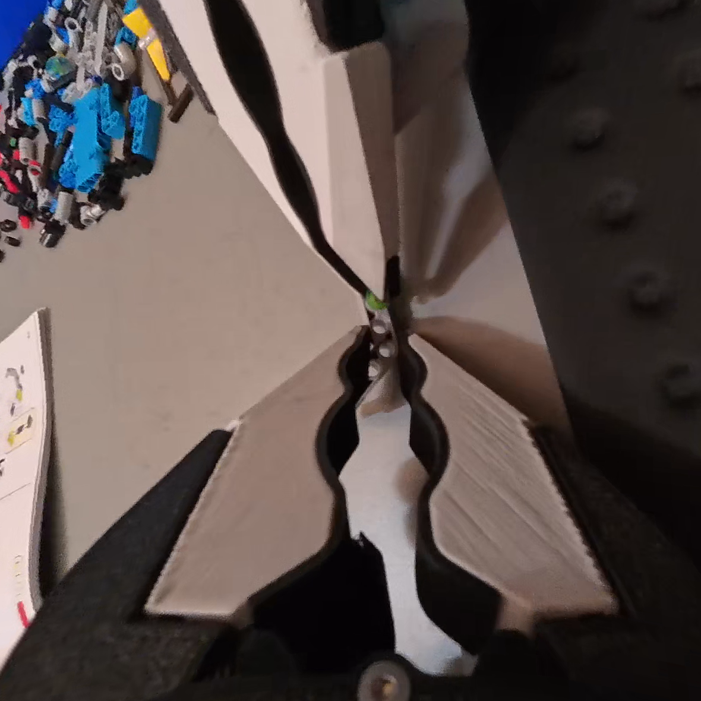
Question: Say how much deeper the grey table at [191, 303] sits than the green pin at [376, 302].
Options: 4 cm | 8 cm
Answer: 8 cm

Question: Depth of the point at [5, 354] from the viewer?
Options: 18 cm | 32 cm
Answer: 32 cm

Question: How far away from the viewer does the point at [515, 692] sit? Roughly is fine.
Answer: 5 cm

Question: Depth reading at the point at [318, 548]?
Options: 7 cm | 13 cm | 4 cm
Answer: 7 cm

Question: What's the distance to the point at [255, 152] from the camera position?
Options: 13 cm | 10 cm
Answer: 13 cm

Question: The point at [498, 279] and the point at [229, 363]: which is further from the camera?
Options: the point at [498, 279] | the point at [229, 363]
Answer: the point at [229, 363]

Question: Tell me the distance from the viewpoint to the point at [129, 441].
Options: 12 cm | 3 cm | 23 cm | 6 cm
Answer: 23 cm

